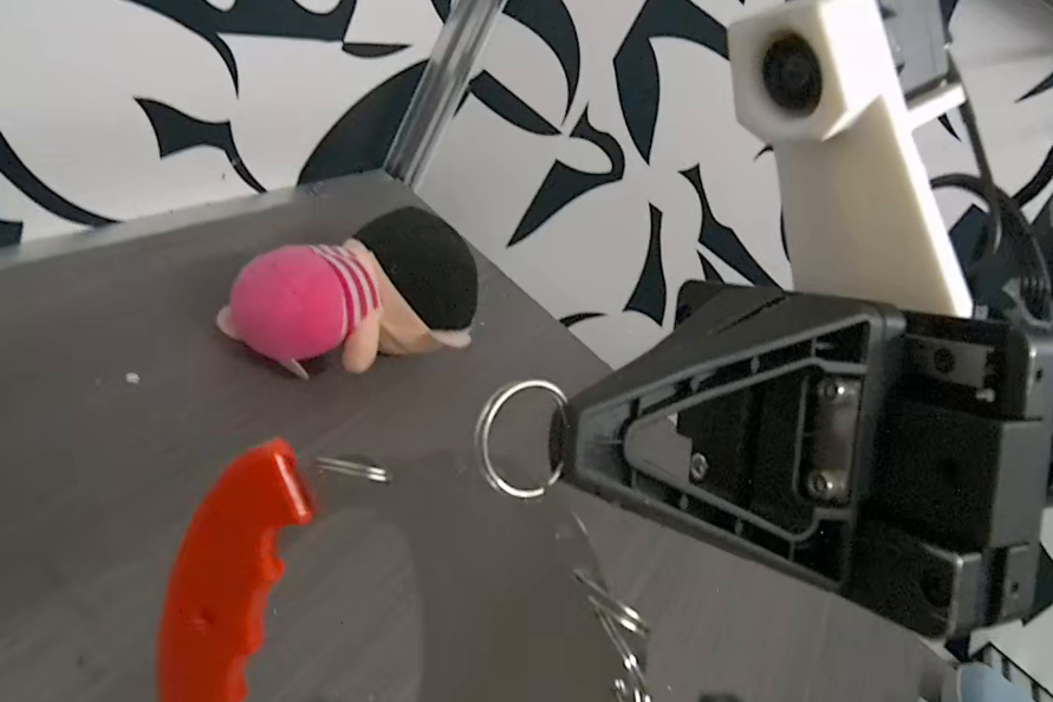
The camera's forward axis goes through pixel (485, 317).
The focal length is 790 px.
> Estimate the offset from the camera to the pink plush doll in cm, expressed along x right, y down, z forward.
-10.5, 0.2, 55.3
